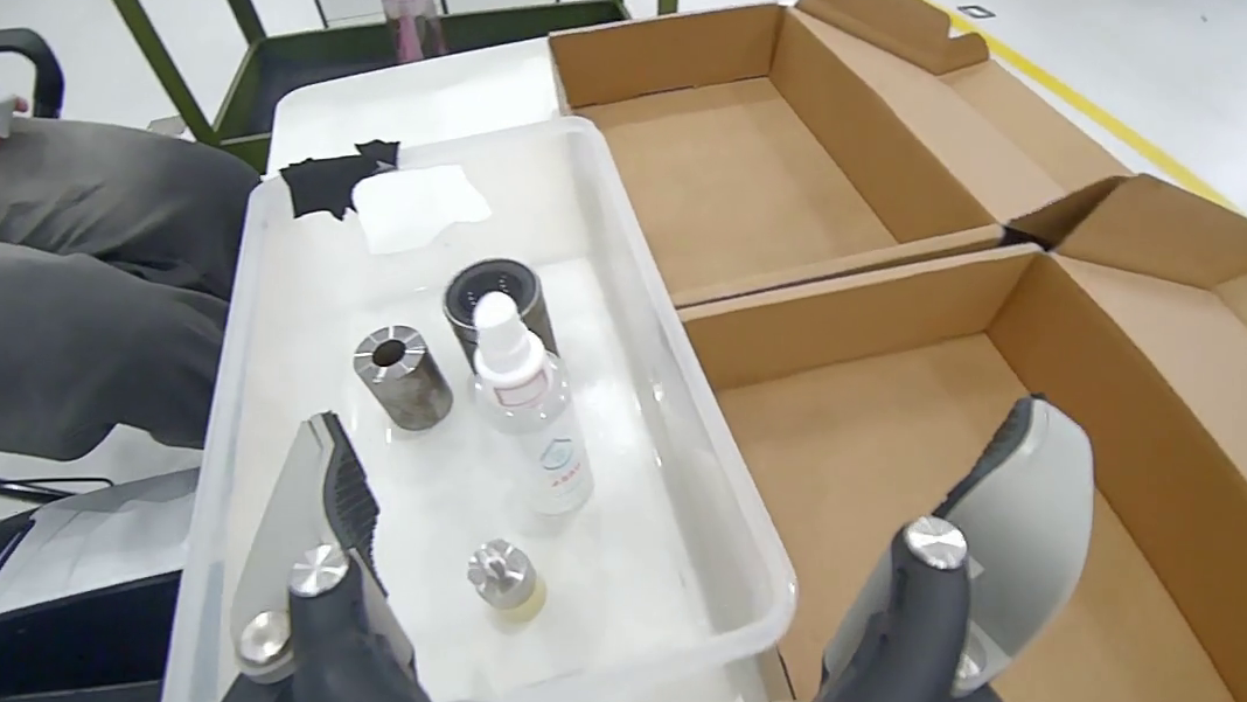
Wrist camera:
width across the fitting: 26 millimeters
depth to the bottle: 224 millimeters
